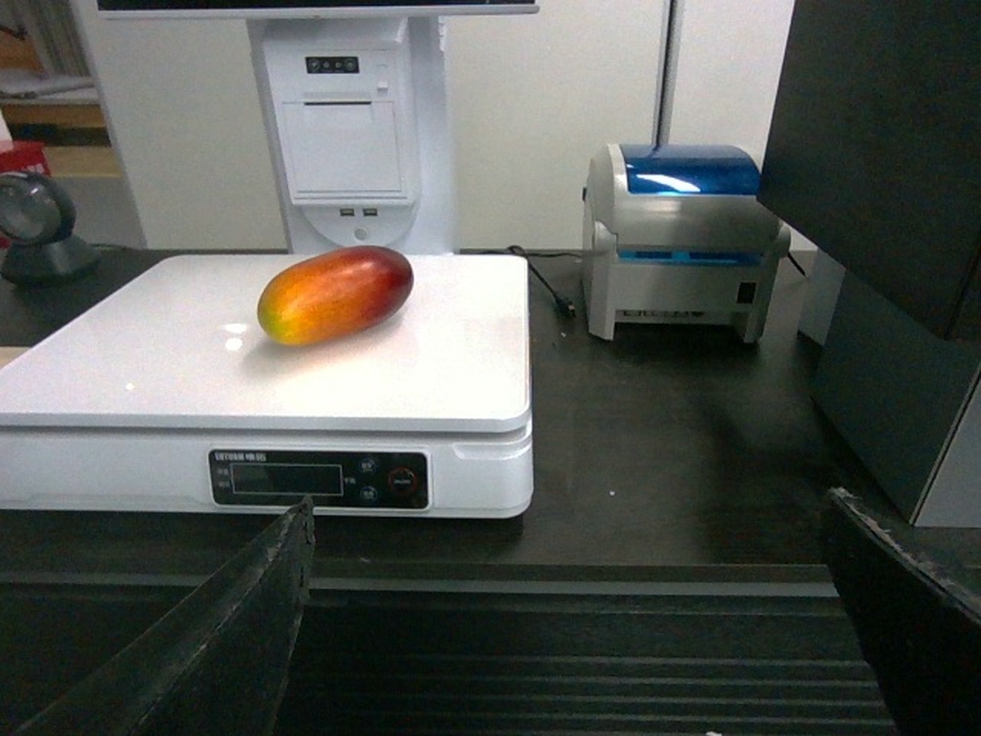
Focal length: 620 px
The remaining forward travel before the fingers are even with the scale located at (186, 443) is 22.1 cm.
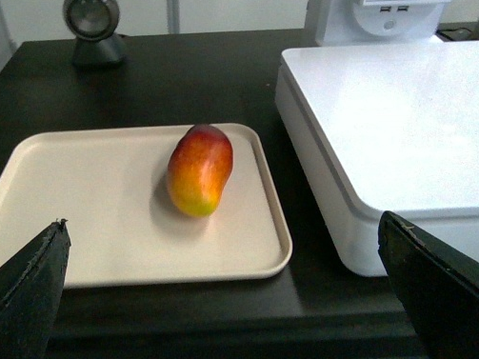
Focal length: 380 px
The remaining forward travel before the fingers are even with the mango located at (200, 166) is 23.2 cm.
